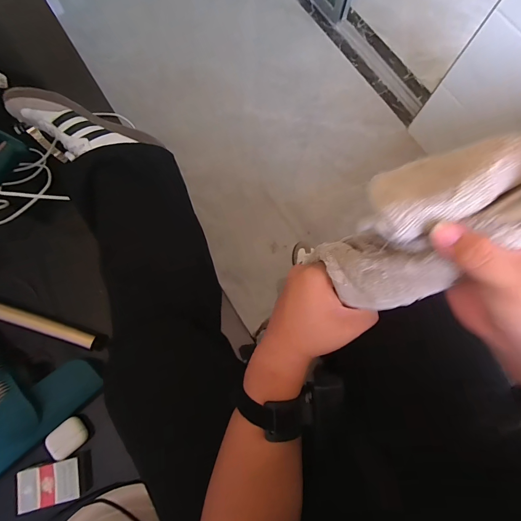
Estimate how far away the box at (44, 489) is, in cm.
46.0
